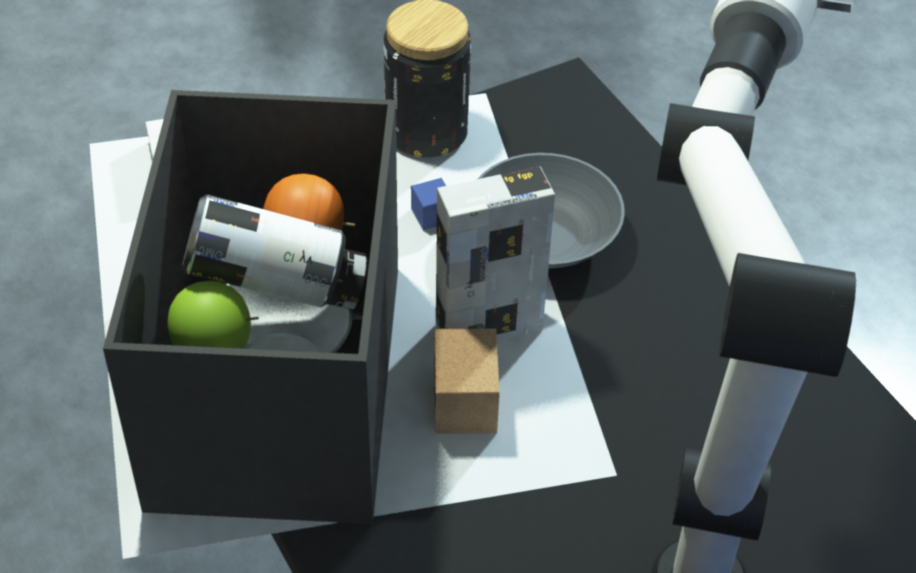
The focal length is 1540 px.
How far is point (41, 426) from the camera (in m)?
2.255
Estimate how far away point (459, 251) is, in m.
1.355
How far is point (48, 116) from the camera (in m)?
2.711
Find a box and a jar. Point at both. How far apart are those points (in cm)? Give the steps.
Box: at (494, 253), depth ≈ 137.1 cm
Jar: at (428, 76), depth ≈ 154.6 cm
Difference across the image ≈ 19.2 cm
Depth difference = 154.6 − 137.1 = 17.5 cm
Distance = √(difference across the image² + depth difference²) = √(19.2² + 17.5²) = 26.0 cm
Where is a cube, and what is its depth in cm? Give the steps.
Location: (426, 202)
Edges: (428, 181), (428, 228)
Apparent size = 228 − 181 = 47 px
True size ≈ 4.8 cm
Distance from the camera = focal length × true size ÷ apparent size = 1540 × 4.8 ÷ 47 = 157.3 cm
